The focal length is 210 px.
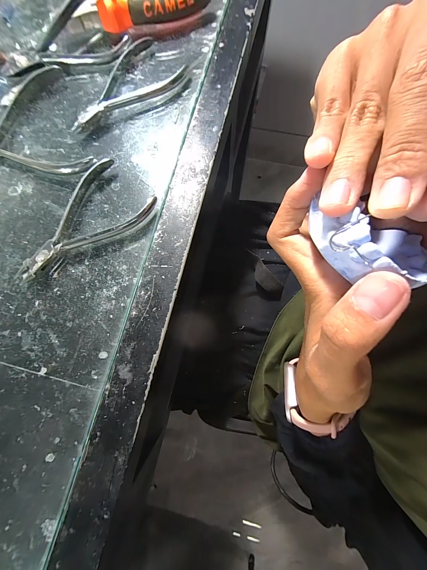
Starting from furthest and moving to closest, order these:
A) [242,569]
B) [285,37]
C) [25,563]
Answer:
[242,569]
[285,37]
[25,563]

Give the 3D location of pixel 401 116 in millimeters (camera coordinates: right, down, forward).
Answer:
(65, -58, 74)

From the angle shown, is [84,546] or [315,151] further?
[84,546]

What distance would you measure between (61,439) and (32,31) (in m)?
0.39

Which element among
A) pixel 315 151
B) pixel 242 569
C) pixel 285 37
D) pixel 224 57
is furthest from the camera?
pixel 242 569

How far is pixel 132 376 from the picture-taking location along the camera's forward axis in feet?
0.53

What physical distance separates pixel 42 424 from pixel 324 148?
240mm

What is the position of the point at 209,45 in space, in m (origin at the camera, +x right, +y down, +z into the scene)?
(-0.004, -0.240, 0.216)

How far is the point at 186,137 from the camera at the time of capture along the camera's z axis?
0.20m

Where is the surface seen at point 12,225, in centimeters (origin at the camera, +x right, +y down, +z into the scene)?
(-17.3, -5.1, 18.5)

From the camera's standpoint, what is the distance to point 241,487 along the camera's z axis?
839mm

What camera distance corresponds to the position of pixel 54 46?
0.21 m

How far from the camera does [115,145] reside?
0.20 metres

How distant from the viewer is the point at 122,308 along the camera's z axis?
0.17 metres

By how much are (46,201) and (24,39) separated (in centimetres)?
19.5

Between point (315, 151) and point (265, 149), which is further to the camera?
point (265, 149)

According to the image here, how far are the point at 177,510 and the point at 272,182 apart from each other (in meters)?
1.42

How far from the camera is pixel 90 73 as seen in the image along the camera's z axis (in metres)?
0.21

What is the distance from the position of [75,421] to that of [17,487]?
0.05m

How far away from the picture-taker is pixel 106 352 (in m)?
0.17

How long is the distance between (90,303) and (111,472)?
0.12 metres

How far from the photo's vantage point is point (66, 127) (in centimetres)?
20.4

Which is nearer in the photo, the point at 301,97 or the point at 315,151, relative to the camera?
the point at 315,151
